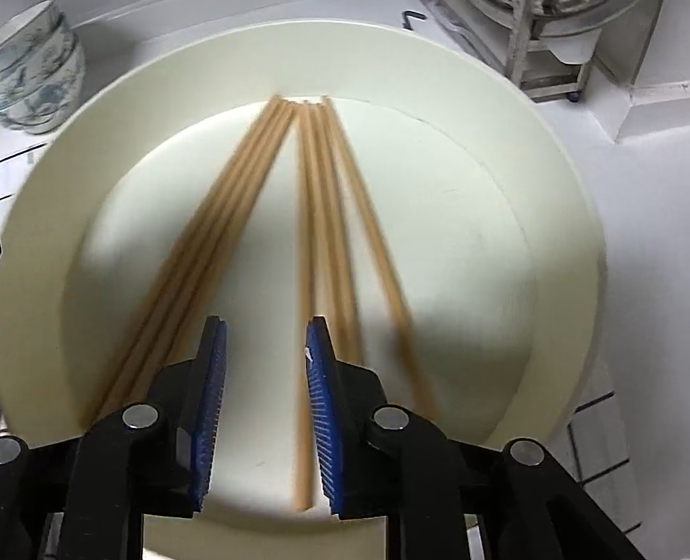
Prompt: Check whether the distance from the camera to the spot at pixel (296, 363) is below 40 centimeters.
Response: yes

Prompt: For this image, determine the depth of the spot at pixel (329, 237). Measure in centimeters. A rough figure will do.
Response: about 23 centimeters

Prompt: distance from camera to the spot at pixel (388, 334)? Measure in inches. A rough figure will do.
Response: about 8 inches

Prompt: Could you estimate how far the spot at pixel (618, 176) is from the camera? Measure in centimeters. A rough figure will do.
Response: about 27 centimeters

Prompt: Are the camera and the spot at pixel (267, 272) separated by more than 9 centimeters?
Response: yes

